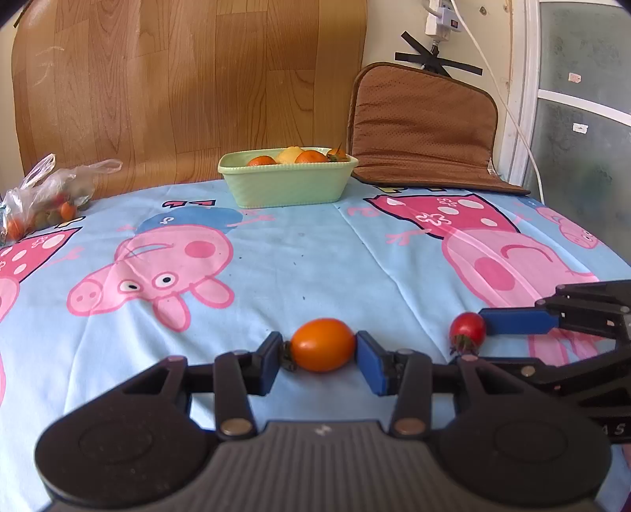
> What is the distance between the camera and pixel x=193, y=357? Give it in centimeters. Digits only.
15.1
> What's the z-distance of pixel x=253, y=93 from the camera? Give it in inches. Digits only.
17.6
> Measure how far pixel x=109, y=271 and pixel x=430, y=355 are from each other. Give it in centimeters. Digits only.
26.9
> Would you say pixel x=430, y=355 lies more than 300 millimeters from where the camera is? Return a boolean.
false
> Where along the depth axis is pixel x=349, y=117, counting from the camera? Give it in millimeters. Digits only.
509
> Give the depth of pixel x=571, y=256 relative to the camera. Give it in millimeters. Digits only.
263
